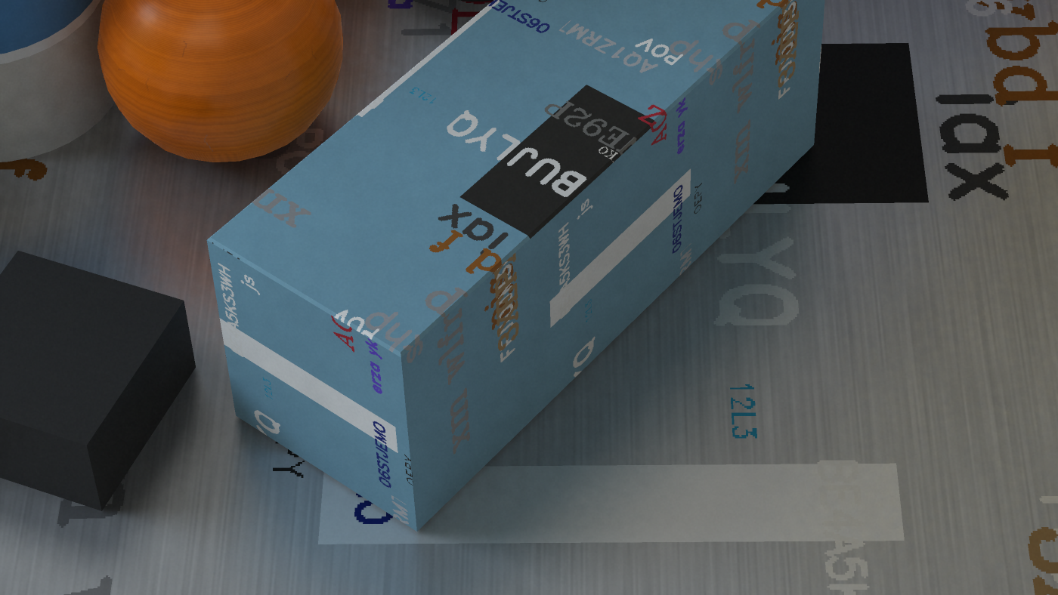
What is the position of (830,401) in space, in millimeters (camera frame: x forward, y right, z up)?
(752, 85, -29)

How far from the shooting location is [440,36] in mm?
860

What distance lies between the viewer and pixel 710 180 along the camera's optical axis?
772mm

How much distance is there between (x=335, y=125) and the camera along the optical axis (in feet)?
2.733

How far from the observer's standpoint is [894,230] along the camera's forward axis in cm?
79.7

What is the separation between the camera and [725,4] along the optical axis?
0.756m

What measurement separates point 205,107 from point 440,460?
0.455 ft

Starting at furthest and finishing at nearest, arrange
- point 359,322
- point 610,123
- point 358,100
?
point 358,100 > point 610,123 > point 359,322

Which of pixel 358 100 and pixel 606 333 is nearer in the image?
pixel 606 333

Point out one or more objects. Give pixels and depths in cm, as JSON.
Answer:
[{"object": "block", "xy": [83, 376], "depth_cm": 72.8}]

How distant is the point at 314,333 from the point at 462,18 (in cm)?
20.3

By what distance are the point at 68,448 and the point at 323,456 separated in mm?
69

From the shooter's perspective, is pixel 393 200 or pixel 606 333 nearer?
pixel 393 200

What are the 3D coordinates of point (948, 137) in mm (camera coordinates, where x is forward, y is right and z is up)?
(823, 130, 50)

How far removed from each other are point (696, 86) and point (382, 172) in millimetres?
91

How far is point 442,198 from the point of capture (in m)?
0.707

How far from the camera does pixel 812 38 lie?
78.2 cm

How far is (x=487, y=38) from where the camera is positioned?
749 millimetres
